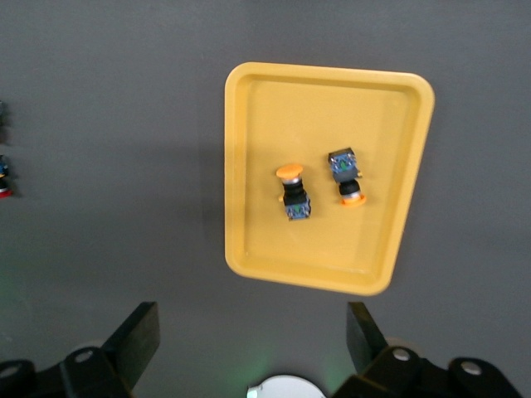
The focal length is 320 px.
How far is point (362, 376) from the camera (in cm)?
8.8
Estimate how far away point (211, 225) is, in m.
0.552
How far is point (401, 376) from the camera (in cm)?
9.2
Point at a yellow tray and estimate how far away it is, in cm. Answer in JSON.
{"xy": [292, 114], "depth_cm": 45.5}
